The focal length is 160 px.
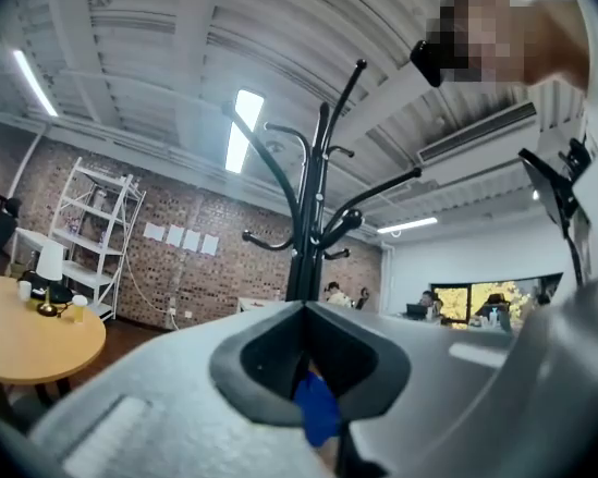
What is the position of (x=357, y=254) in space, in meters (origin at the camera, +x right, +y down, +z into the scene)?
(1.376, 0.371, 3.741)

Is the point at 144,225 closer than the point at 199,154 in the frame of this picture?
Yes

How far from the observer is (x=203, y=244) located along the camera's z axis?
2.170 m

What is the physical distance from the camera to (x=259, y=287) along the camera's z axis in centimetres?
252.4

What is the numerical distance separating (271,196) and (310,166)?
238.9cm

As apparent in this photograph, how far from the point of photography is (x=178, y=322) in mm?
1855

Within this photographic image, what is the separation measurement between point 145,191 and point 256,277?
2129 mm

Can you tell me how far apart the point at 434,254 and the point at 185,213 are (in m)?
4.778

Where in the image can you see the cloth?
(319, 409)

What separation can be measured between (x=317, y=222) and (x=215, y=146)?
8.194ft

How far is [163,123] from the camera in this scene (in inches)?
61.23

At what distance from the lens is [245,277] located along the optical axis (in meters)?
2.436

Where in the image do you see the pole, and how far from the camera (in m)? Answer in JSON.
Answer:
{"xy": [307, 239], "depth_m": 0.251}

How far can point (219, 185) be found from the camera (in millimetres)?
2329

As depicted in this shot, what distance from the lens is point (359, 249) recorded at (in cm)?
380.2

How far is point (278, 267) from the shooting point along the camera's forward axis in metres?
2.728

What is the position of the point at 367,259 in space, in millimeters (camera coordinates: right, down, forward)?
(1691, 531, 3900)

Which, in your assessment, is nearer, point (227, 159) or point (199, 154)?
point (227, 159)

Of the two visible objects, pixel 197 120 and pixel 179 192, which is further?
pixel 179 192
